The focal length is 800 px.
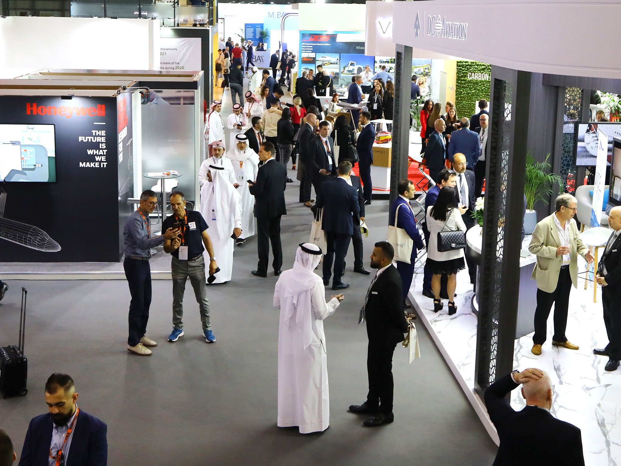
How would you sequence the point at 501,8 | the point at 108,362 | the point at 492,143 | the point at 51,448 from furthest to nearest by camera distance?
1. the point at 108,362
2. the point at 492,143
3. the point at 501,8
4. the point at 51,448

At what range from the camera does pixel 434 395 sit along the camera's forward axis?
6.27 m

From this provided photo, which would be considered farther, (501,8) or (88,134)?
(88,134)

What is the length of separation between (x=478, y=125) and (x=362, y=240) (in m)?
3.93

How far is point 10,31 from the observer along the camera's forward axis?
15.3 m

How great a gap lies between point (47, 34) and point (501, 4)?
13165mm

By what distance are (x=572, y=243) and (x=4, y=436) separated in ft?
16.0

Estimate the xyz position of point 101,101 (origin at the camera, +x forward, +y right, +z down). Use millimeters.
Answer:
(8976, -2360, -1485)

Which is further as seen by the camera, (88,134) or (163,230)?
(88,134)

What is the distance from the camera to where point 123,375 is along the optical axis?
649 cm

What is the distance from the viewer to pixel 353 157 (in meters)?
12.5

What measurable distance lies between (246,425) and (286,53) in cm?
2497

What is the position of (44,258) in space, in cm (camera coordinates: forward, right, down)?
(929, -311, 30)

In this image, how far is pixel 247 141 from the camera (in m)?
10.8

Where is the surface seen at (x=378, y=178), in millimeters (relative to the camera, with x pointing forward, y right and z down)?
(13478, 1148, -908)

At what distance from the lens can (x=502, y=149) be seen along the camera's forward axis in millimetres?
5522

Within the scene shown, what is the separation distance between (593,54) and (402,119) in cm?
499

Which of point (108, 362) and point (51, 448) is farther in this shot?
point (108, 362)

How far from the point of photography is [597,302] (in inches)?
339

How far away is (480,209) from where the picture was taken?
27.4ft

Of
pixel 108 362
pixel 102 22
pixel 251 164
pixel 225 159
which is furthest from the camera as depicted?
pixel 102 22

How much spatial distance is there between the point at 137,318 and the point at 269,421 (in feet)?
5.65

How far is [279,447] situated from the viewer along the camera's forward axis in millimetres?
5391
